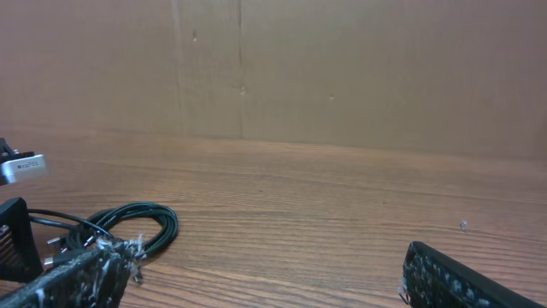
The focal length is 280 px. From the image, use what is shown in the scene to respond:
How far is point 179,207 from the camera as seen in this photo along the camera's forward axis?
416mm

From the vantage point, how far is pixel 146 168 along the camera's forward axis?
0.53 metres

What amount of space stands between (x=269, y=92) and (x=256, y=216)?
299 mm

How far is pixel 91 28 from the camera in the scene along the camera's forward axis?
600 mm

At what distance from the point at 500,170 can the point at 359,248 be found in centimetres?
38.1

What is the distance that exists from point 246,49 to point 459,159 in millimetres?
493

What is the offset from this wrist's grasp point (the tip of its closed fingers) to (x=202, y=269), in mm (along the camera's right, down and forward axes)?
(-78, 97, 220)

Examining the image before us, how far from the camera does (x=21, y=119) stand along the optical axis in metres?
0.72

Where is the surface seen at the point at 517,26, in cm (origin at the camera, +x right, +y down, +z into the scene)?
(43.4, -22.2, 48.5)

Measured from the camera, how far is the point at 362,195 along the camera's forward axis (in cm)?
44.9

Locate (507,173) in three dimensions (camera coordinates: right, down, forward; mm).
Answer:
(444, 38, 516)

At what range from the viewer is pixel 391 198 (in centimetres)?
44.0

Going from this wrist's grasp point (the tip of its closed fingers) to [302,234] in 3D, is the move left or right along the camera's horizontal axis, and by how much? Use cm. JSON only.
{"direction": "right", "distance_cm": 4.2}

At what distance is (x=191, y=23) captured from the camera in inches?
22.29

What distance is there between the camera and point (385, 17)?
0.51m

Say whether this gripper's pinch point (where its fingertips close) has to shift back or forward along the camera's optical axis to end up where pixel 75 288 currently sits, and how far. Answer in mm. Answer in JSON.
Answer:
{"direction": "back", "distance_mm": 29}

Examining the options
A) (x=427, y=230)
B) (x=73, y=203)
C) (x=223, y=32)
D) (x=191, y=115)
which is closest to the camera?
(x=427, y=230)

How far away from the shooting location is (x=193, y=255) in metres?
0.33

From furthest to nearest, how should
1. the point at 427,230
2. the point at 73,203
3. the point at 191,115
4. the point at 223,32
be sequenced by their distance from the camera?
the point at 191,115, the point at 223,32, the point at 73,203, the point at 427,230

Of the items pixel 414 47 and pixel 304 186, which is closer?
pixel 304 186

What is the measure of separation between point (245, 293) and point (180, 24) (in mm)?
523

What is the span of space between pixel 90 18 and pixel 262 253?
61.6cm

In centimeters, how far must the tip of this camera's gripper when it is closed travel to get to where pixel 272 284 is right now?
22.8

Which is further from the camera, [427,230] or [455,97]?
[455,97]

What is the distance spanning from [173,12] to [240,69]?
0.18 metres

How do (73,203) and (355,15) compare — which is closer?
(73,203)

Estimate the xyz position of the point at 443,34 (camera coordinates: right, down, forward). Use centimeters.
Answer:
(31.8, -21.8, 50.7)
